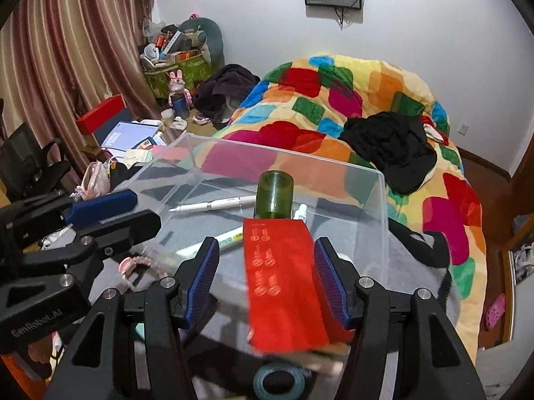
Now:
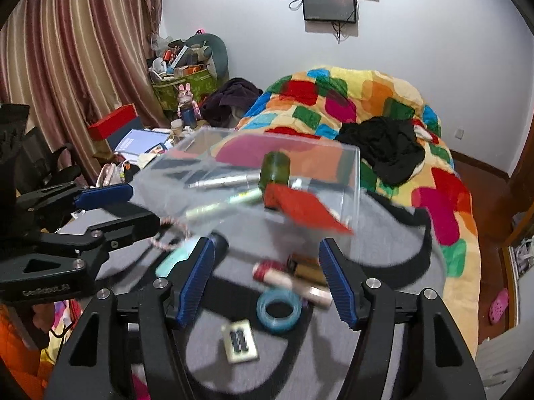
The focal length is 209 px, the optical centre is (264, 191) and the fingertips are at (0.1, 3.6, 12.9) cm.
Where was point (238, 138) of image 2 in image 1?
[229, 146]
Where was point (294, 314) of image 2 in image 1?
[296, 389]
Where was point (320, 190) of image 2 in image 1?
[330, 216]
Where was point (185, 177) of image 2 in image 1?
[167, 195]
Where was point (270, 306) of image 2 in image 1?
[268, 379]
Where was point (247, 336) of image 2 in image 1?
out of view
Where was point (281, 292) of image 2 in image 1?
[280, 364]
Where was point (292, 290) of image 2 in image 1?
[293, 361]
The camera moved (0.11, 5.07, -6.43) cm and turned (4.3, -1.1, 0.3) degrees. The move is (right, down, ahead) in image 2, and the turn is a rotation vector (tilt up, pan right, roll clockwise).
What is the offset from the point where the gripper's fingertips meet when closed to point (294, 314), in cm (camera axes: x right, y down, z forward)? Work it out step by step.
In image 1: (296, 389)
Lens distortion: too large to triangulate
Depth ~ 15.3 cm
Right of the camera ~ 2.5 cm
Down from the camera ~ 10.5 cm
Offset = (right, down, depth) - fingertips = (2.5, 10.5, 15.3) - (0.1, 3.6, 12.9) = (2.4, 6.9, 2.4) cm
Between the fingers? no
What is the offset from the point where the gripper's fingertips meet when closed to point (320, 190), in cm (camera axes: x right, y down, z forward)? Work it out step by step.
In image 1: (330, 216)
Lens distortion: small
With the camera's turn undone = (330, 216) rotated by (-4.3, 1.1, -0.3) degrees = (335, 232)
Parallax in y = 232 - 190 = 42 px
Pixels from centre = 232 - 191 = 41 px
Depth = (focal length * move down - pixels from centre * move ahead) / parallax = (209 * 5.07 - 41 * (-6.43)) / 42 = (1059.63 - (-263.63)) / 42 = 1323.26 / 42 = 31.5 cm
Right of the camera ~ 8.7 cm
Down from the camera ~ -0.1 cm
Offset = (right, down, depth) - fingertips = (8.7, -0.1, 31.5) - (0.1, 3.6, 12.9) = (8.6, -3.7, 18.6) cm
Between the fingers? no
